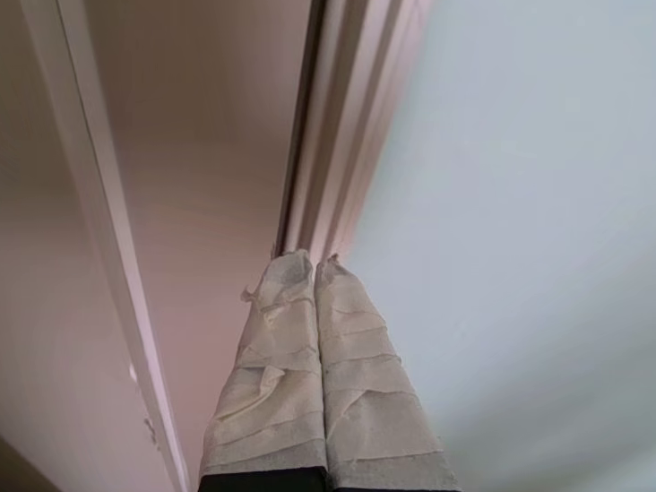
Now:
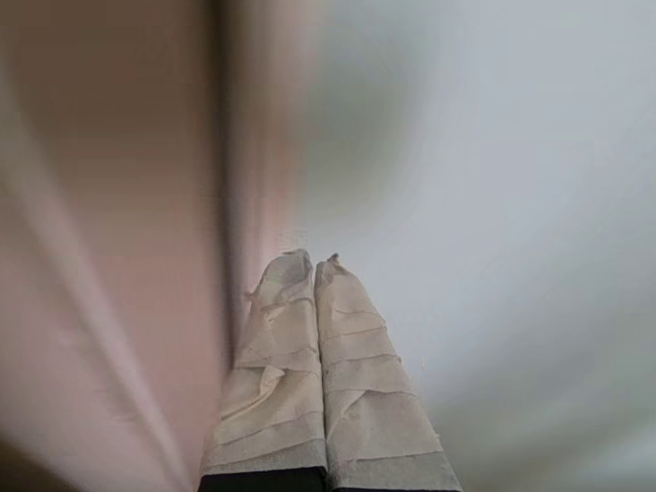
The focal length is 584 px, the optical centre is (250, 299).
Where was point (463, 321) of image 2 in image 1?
[485, 352]
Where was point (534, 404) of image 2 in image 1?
[540, 434]
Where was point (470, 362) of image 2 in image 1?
[486, 392]
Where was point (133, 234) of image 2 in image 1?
[195, 266]
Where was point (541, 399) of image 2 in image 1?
[548, 428]
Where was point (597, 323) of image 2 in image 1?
[608, 357]
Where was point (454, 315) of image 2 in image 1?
[478, 346]
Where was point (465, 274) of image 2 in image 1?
[493, 309]
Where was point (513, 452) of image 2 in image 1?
[514, 481]
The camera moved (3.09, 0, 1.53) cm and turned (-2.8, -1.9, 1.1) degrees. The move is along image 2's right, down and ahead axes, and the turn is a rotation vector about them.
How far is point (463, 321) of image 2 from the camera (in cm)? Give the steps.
Same point in image 1: (485, 352)
Lens distortion: small
Corrected for the turn = (485, 352) rotated by (2.8, 1.9, -1.1) degrees = (508, 319)
Shift in x = 508 - 463 = 45 px
Pixels from centre = 508 - 250 = 258 px
Depth = (focal length × move right - pixels from centre × move ahead) / shift = (584 × 3.09 - 258 × 1.53) / 45 = (1804.56 - 394.74) / 45 = 1409.82 / 45 = 31.3 cm
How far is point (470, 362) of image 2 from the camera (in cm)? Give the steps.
Same point in image 1: (486, 392)
Lens distortion: small
Corrected for the turn = (486, 392) rotated by (2.8, 1.9, -1.1) degrees = (509, 359)
Shift in x = 509 - 470 = 39 px
Pixels from centre = 509 - 250 = 259 px
Depth = (focal length × move right - pixels from centre × move ahead) / shift = (584 × 3.09 - 259 × 1.53) / 39 = (1804.56 - 396.27) / 39 = 1408.29 / 39 = 36.1 cm
